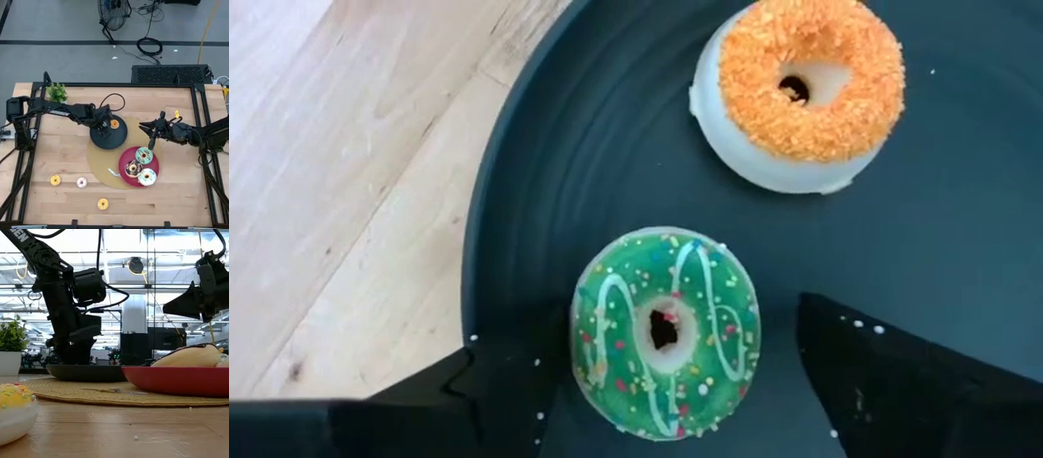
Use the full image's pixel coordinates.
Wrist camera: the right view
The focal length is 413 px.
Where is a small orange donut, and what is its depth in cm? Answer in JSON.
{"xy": [798, 93], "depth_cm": 10.0}
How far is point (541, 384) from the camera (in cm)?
8.6
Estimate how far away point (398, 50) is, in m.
0.118
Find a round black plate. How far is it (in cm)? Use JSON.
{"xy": [547, 152], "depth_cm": 10.1}
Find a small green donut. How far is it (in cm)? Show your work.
Position in the image: (663, 333)
Edge pixels: (570, 334), (760, 334)
Size in the image = 760 - 570 = 190 px
Actual size ~ 4.4 cm
Distance = focal length * actual size / size in the image = 413 * 4.4 / 190 = 9.6 cm
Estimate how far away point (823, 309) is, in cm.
9.2
